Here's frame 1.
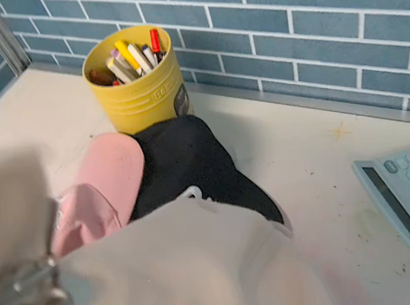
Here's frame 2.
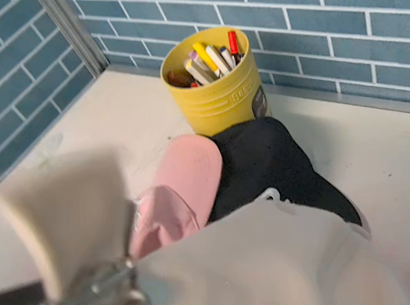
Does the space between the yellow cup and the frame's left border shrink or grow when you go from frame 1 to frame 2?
grow
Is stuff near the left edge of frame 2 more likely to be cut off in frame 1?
yes
